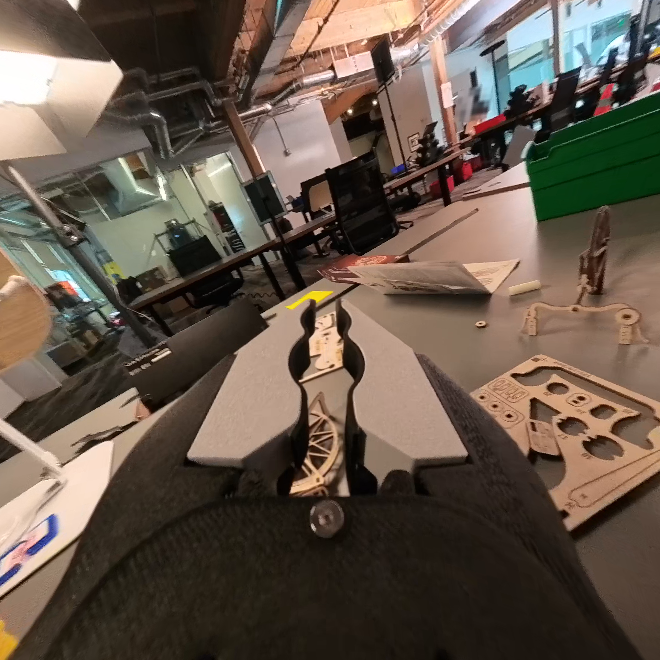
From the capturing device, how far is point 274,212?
2075mm

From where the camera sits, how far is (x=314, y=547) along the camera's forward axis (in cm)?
4.7

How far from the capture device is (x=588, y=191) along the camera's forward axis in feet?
1.31

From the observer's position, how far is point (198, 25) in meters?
3.52

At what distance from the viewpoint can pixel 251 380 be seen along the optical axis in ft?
0.28

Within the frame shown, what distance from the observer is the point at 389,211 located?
7.498ft

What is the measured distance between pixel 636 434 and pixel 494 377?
0.259 feet

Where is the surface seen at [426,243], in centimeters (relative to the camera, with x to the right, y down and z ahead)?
(20.7, -18.6, 59.4)

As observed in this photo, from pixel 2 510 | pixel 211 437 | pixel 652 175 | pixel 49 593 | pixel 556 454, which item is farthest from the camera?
pixel 652 175

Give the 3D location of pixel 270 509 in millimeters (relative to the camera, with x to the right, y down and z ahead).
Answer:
(-11, 33, 51)

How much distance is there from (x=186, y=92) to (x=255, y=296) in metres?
3.38

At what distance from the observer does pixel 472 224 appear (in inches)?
22.99

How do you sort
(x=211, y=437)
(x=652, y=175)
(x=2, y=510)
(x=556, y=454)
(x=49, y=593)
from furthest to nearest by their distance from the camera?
(x=652, y=175), (x=2, y=510), (x=49, y=593), (x=556, y=454), (x=211, y=437)

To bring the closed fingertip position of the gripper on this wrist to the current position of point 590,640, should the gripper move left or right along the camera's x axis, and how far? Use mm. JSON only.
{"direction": "right", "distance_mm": 36}

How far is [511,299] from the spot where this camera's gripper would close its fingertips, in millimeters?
241

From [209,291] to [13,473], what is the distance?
2819mm

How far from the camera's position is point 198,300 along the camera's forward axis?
107.37 inches

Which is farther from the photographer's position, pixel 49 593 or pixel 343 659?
pixel 49 593

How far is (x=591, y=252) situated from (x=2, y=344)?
51.7 cm

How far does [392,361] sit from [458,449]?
34mm

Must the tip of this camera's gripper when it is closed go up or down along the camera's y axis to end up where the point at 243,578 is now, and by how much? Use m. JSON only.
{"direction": "down", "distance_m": 0.054}

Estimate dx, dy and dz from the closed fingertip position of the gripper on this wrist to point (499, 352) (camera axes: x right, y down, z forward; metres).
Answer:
(0.144, 0.034, 0.084)

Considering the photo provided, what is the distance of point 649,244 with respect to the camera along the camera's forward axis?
0.929ft

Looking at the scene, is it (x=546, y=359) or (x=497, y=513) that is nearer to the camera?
(x=497, y=513)

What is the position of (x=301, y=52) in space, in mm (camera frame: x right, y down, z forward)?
(-496, -4796, 4784)

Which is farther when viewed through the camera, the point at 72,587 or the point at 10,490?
the point at 10,490

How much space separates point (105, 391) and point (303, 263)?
3.29 m
